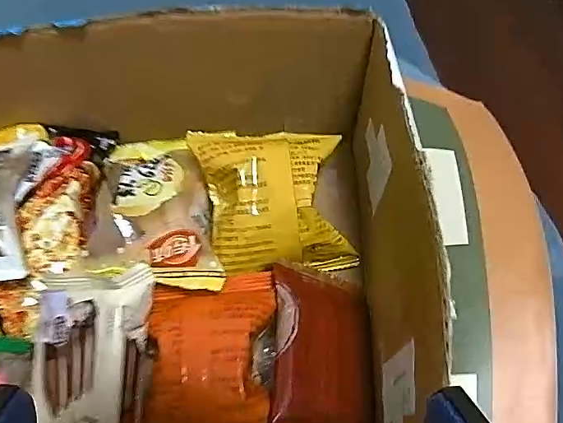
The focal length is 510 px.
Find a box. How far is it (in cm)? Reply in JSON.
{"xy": [252, 70], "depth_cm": 27.3}
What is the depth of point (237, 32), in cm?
25.2
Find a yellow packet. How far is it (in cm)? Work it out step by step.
Location: (247, 170)
Edges: (235, 133), (267, 268)
Apparent size = sqrt((267 - 235)**2 + (268 - 133)**2) = 139 px
Physical size ~ 7.3 cm
Distance from the camera = focal length * physical size / apparent size = 510 * 7.3 / 139 = 26.8 cm
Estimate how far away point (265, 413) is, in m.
0.210
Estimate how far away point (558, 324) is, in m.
0.230
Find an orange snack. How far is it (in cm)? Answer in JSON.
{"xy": [206, 404], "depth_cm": 21.1}
